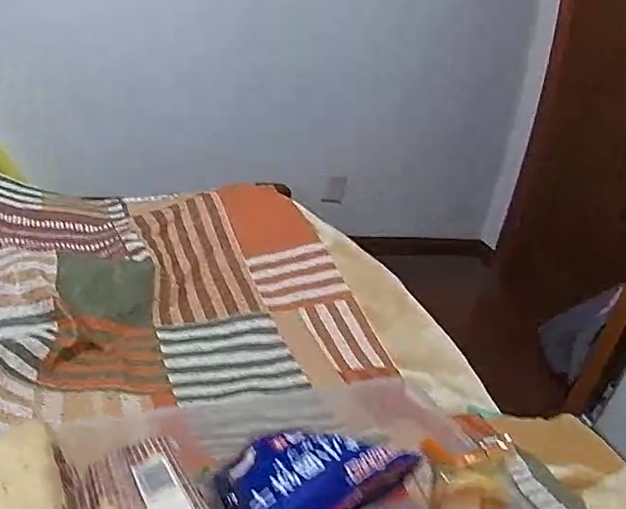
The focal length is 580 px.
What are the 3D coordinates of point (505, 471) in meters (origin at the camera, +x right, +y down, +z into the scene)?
(0.096, 0.094, 0.251)

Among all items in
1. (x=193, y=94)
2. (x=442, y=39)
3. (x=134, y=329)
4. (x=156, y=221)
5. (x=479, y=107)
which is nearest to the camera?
(x=134, y=329)

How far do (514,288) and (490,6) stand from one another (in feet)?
3.606

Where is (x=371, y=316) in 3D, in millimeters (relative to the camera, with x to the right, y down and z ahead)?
(64, 64, 624)

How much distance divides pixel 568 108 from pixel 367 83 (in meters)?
0.828

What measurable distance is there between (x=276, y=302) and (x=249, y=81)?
1172mm

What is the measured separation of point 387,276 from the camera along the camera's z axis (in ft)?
2.265

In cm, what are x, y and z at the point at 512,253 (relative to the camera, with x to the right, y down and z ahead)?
(83.5, -4.1, 233.3)

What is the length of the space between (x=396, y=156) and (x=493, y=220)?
2.073 ft

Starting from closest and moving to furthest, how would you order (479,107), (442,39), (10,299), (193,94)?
(10,299) → (193,94) → (442,39) → (479,107)

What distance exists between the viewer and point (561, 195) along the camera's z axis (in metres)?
2.105

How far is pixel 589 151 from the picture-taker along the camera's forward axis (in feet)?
6.484

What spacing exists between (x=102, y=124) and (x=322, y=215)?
2.725 feet

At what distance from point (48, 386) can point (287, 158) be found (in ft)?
4.864

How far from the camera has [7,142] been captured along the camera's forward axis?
1.348 m

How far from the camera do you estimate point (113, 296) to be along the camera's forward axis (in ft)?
1.822

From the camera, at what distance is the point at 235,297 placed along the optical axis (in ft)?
2.052

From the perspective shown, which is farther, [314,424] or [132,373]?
[132,373]

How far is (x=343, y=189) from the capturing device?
202.2 cm

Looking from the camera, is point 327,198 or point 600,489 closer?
point 600,489

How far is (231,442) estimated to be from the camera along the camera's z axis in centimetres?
27.5

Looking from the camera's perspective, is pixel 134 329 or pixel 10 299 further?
pixel 134 329

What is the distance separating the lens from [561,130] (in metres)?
2.083
